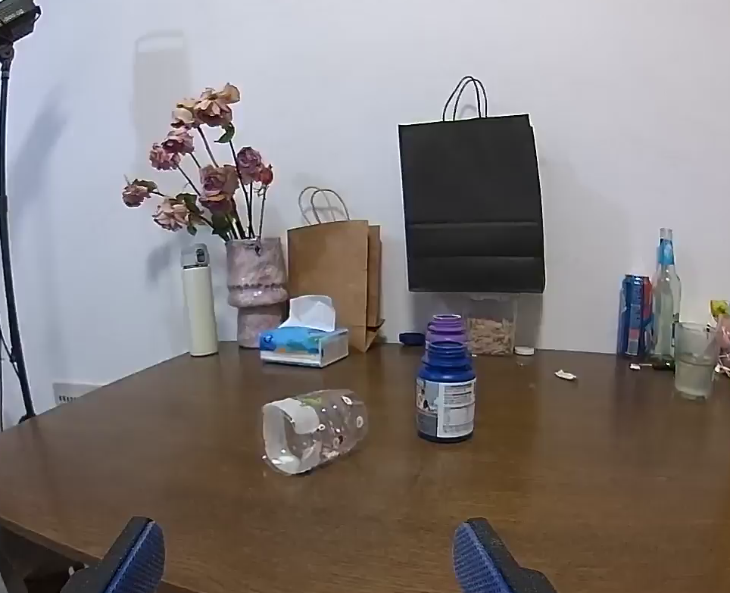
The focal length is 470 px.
Question: What's the range from the camera to the spot at (590, 81) in mm?
Answer: 838 mm.

Question: What's the range from the camera to the spot at (647, 279) in mm?
Answer: 823 mm.

Question: What's the range from the camera to the spot at (510, 285) in mm?
Answer: 802 mm.

